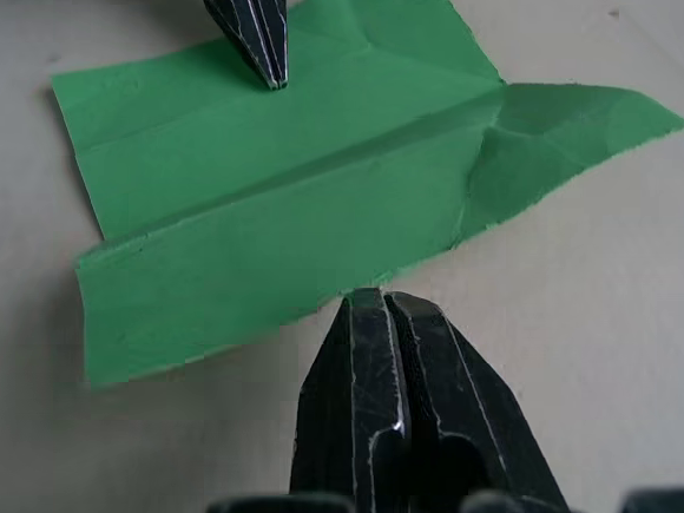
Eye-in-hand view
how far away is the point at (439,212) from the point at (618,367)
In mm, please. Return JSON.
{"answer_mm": 64}

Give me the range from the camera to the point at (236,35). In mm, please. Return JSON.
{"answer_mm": 157}

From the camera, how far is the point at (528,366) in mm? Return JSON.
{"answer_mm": 123}

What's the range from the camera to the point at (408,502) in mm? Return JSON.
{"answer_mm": 61}

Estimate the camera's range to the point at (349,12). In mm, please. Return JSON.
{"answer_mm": 184}

